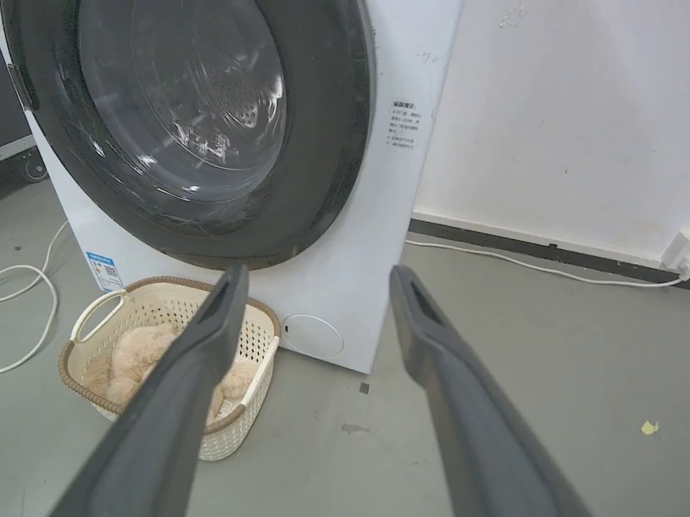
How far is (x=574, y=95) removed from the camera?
2.539 ft

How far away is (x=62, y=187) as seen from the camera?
55.8 cm

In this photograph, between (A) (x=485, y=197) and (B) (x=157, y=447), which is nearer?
(B) (x=157, y=447)

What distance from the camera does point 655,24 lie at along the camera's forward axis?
673 mm

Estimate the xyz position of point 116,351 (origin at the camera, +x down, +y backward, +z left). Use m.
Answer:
(0.150, -0.533, 0.367)

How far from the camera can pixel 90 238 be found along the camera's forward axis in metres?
0.62

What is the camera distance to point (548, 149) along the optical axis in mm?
851

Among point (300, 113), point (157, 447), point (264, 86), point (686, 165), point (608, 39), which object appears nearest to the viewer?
point (157, 447)

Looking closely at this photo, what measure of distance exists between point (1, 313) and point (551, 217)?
132.0cm

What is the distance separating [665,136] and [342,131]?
815 mm

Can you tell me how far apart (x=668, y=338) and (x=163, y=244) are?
1.05 meters

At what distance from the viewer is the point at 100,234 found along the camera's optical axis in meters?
0.61

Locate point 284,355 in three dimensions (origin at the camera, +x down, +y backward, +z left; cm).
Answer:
(19.0, -69.0, 11.9)

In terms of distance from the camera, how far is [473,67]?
0.79 m

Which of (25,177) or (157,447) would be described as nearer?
(157,447)

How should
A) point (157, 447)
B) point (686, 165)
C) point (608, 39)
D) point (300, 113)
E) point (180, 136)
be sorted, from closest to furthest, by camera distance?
1. point (157, 447)
2. point (300, 113)
3. point (180, 136)
4. point (608, 39)
5. point (686, 165)

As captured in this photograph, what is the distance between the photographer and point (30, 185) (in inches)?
44.25

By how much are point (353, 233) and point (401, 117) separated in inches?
6.09

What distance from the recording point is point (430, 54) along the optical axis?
0.33 m

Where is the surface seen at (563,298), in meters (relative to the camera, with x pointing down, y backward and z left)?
(0.096, -0.909, -0.527)

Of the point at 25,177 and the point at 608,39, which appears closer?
the point at 608,39

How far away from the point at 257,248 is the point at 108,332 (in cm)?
31.5

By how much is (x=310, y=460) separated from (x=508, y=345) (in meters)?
0.47
